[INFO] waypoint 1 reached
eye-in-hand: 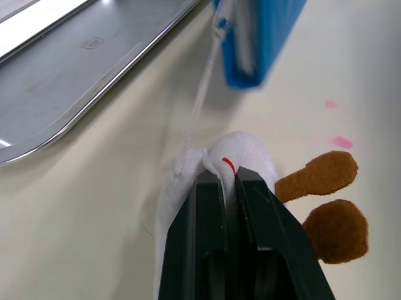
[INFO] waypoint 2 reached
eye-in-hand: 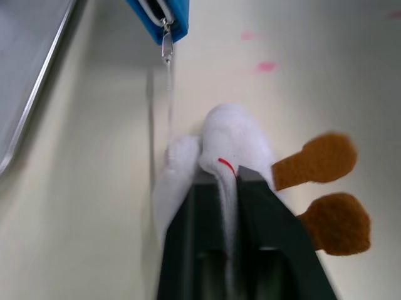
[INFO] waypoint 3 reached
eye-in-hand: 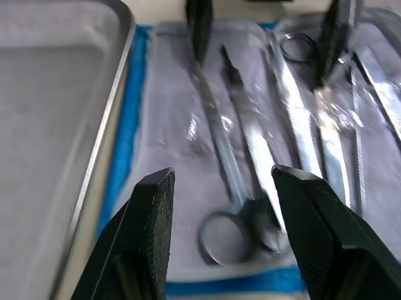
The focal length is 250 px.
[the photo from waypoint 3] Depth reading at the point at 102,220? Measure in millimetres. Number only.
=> 121
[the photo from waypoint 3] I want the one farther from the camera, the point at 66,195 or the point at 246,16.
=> point at 246,16
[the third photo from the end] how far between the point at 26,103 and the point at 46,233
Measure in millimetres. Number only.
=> 131
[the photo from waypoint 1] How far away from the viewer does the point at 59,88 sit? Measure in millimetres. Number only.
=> 212
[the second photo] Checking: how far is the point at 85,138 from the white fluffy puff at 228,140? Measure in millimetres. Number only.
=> 97
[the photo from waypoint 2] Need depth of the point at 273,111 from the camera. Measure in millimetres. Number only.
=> 129
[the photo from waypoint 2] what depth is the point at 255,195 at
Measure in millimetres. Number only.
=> 70
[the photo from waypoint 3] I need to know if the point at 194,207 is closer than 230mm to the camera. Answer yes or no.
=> Yes
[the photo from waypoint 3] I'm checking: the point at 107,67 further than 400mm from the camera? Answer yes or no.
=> No
